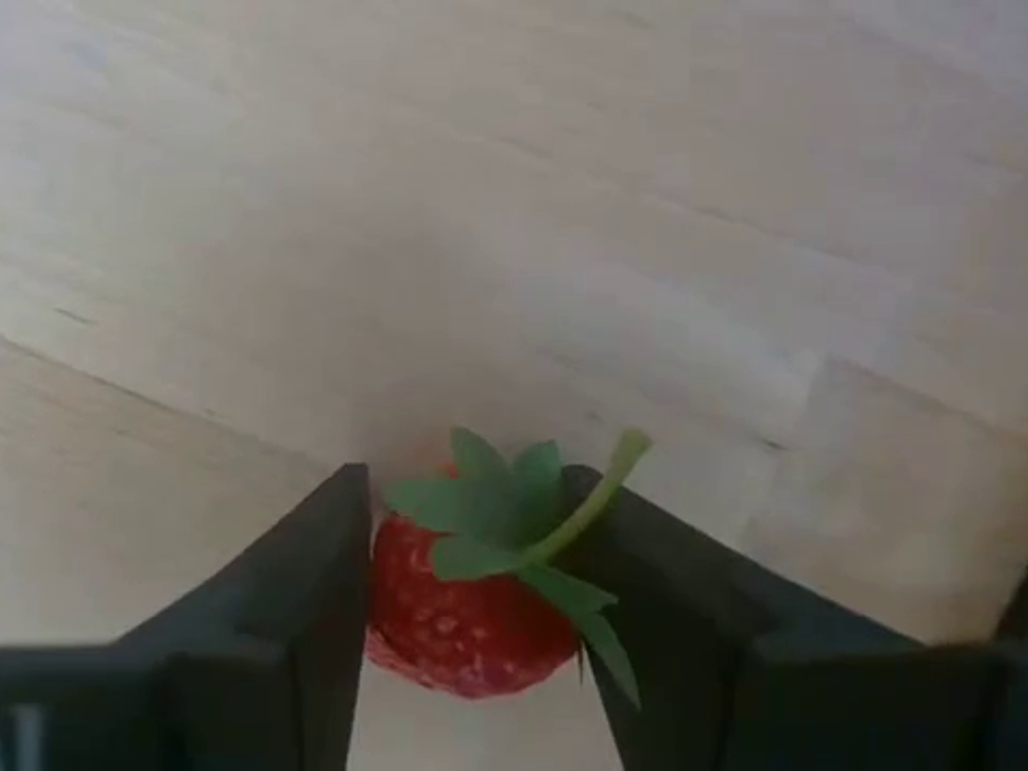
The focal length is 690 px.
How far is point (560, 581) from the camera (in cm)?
9.0
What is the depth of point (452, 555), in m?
0.093
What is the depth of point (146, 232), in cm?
10.9
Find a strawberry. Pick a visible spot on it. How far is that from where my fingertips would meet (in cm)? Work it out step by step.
Where the fingertips would meet: pixel (488, 506), depth ≈ 10.9 cm
Strawberry: pixel (480, 613), depth ≈ 9.4 cm
Ahead = object depth − fingertip depth = 9.4 − 10.9 = -1.5 cm
Right of the fingertips ≈ -0.2 cm
Down from the fingertips ≈ 1.2 cm
Total distance = √(ahead² + right² + down²) = √((-1.5)² + (-0.2)² + 1.2²) = 1.9 cm
